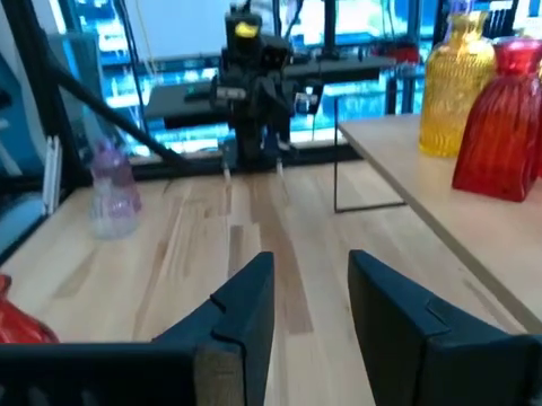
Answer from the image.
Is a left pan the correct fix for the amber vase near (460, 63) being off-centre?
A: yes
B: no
B: no
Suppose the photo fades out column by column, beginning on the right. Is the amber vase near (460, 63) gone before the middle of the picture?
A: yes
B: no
A: yes
